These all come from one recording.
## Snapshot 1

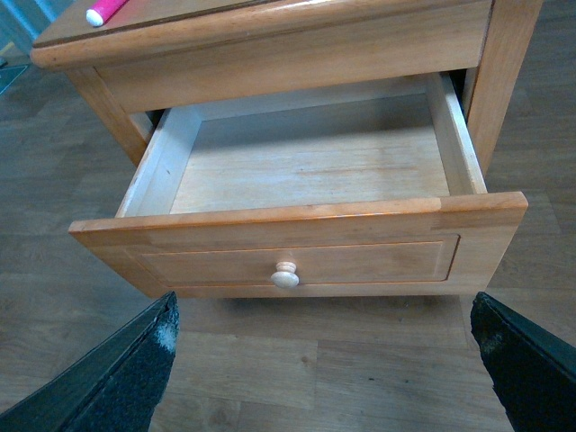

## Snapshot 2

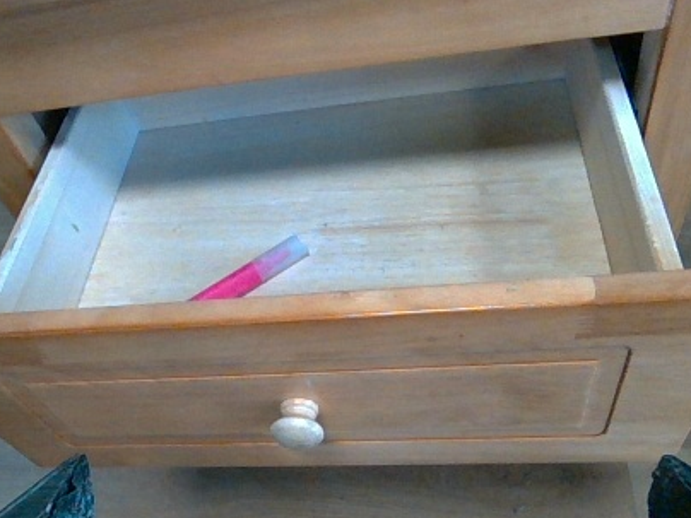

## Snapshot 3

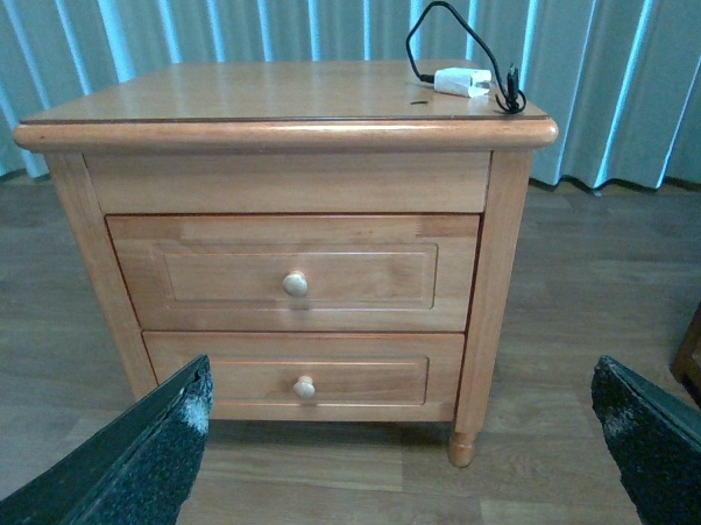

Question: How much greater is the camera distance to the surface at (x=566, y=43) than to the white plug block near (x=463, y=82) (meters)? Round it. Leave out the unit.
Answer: 0.84

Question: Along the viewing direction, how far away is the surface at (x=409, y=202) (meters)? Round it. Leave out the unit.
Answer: 0.44

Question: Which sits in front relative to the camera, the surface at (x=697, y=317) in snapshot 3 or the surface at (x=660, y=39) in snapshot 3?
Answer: surface at (x=697, y=317) in snapshot 3

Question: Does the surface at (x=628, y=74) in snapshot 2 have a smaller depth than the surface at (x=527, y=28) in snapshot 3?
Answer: Yes

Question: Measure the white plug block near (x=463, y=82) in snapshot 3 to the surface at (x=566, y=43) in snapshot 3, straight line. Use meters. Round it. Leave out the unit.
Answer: 1.08

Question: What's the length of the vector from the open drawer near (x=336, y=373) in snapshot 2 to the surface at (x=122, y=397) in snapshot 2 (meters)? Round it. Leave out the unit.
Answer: 0.11

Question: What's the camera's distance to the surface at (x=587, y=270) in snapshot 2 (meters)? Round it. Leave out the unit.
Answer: 0.39

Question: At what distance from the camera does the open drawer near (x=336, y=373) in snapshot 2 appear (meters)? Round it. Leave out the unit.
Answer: 0.30

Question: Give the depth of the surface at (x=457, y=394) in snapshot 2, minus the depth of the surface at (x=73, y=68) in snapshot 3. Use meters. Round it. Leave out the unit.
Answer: -1.13

